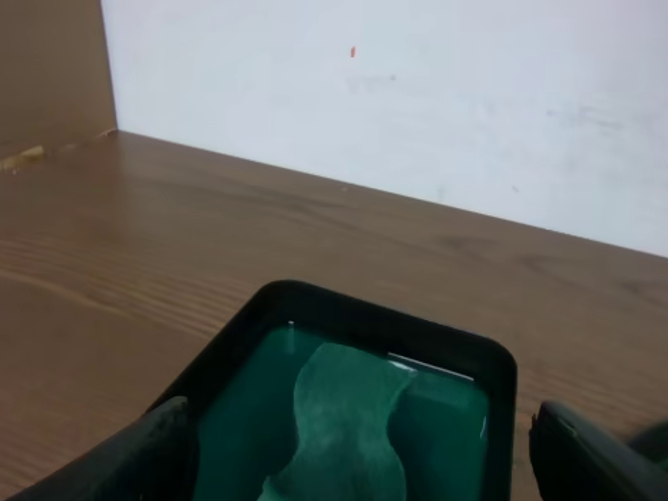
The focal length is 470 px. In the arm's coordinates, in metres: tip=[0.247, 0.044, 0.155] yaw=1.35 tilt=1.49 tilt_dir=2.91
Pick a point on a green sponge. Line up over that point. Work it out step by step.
Green sponge: pixel (341, 478)
Spot straight below the gripper: below the image
Gap right in the image ~ 0.009 m
Gap up in the image ~ 0.080 m
Image right, in the arm's axes = (cos(yaw), sin(yaw)) = (cos(1.35), sin(1.35)) = (0.219, 0.976)
Image up, in the arm's axes = (-sin(yaw), cos(yaw)) = (-0.976, 0.219)
Move = gap right * image right + gap up * image up = 0.009 * (0.219, 0.976) + 0.080 * (-0.976, 0.219) = (-0.076, 0.026) m
Target = tip + move = (0.247, 0.044) + (-0.076, 0.026) = (0.171, 0.070) m
Length of the move = sqrt((-0.076)**2 + 0.026**2) = 0.080 m
Already lined up (within 0.02 m)? 0.080 >= 0.02, so no
